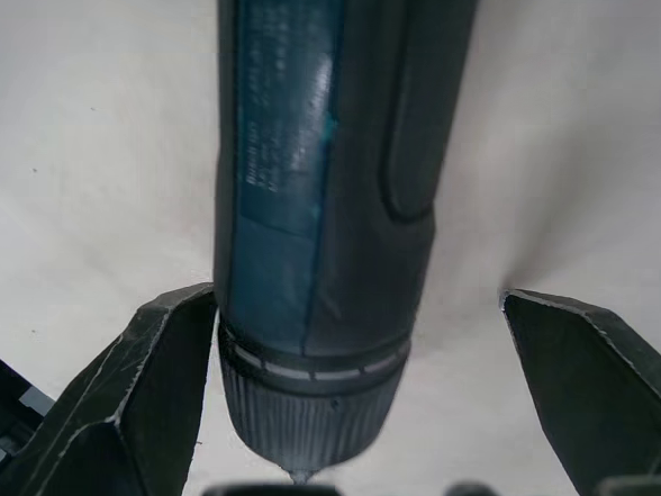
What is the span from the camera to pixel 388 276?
0.232ft

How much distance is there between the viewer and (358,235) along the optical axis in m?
0.07

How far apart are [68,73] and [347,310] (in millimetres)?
77

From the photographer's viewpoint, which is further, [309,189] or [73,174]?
[73,174]

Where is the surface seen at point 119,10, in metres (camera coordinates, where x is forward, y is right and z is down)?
(0.085, -0.041, -0.046)

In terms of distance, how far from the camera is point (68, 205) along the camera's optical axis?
0.356ft

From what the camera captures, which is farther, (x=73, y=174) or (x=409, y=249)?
(x=73, y=174)

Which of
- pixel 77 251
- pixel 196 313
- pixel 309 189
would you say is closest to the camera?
pixel 309 189

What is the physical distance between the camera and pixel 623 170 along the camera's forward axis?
8.5cm

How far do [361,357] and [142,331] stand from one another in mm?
36

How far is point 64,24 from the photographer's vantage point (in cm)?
8.7

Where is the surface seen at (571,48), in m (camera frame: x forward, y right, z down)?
(0.076, 0.042, -0.035)

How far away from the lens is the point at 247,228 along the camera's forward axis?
64 millimetres

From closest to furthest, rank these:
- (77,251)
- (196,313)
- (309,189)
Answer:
(309,189)
(196,313)
(77,251)

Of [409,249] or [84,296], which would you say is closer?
[409,249]

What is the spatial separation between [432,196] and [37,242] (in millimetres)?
103

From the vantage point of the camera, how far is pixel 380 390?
0.08m

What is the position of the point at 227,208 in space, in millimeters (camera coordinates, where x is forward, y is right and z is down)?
(66, -15, -6)

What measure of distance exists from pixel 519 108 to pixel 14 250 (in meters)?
0.13

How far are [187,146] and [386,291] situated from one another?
5.6cm

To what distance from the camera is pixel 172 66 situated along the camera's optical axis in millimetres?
89

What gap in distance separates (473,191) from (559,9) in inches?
1.38

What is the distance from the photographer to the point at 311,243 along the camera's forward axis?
0.209 ft
